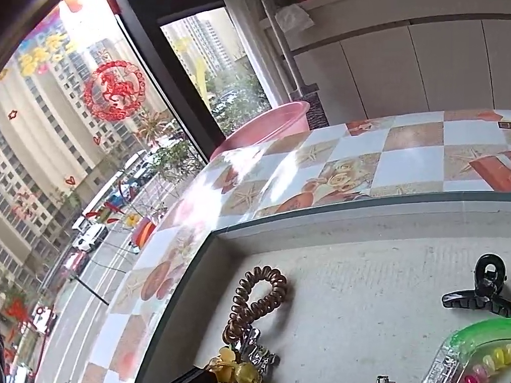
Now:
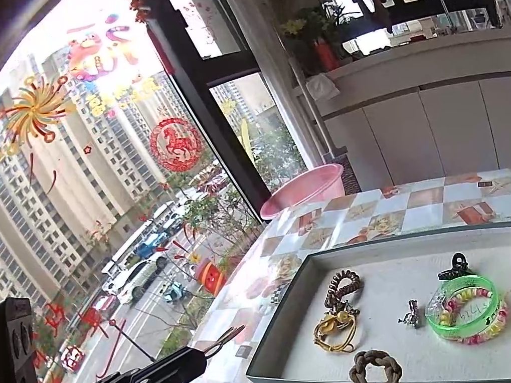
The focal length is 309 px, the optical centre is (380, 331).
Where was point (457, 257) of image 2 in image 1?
[486, 264]
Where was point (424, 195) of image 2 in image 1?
[412, 133]
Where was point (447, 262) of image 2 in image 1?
[460, 265]
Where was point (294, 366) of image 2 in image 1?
out of view
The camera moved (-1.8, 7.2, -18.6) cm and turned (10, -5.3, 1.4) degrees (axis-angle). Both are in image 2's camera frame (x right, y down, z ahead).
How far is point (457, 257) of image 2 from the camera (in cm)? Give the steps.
Same point in image 1: (486, 264)
Lens distortion: too large to triangulate
Depth ~ 33.1 cm
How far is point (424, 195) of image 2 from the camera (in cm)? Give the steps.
Same point in image 1: (412, 133)
Lens distortion: too large to triangulate
Depth ~ 50.3 cm
